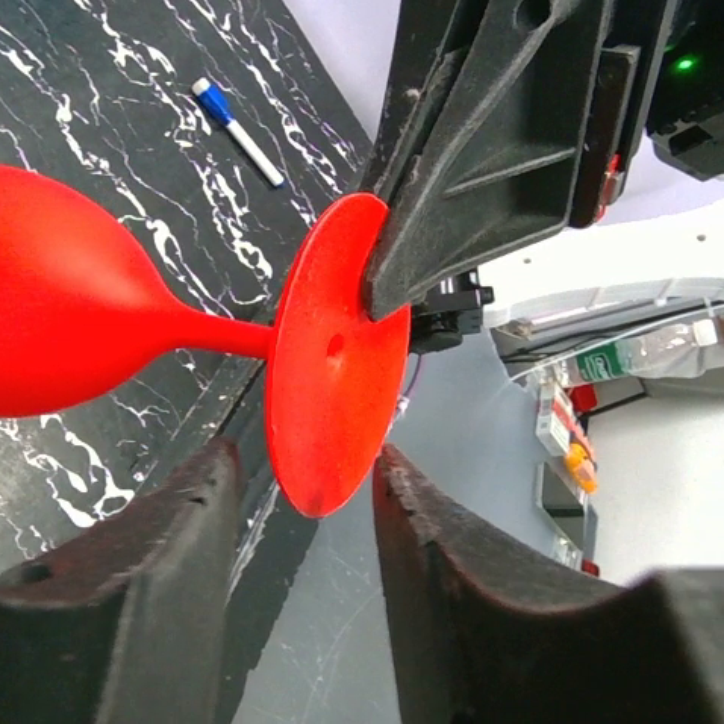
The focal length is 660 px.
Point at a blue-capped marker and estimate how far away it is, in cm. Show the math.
Location: (205, 88)
Endpoints: (198, 80), (279, 185)
Apparent size = √((279 − 198)² + (185 − 80)²) = 133 px
Physical size ≈ 10.9 cm
Depth = focal length × physical size ÷ apparent size = 660 × 10.9 ÷ 133 = 54.1 cm
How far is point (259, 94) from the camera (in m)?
0.60
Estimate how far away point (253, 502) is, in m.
0.49
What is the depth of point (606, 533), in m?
2.68
